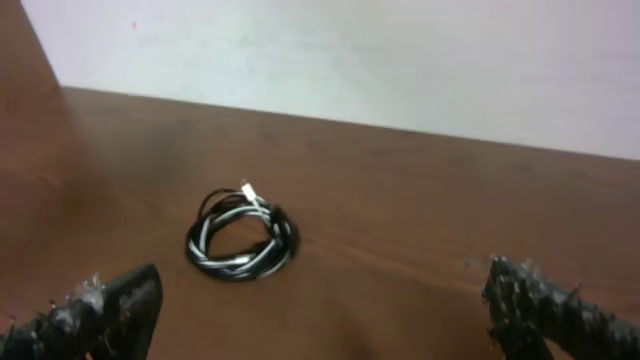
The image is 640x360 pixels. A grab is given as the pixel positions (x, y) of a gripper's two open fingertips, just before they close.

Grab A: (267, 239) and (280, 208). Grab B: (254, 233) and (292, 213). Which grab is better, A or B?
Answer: B

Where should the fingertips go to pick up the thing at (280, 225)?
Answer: [[252, 237], [267, 194]]

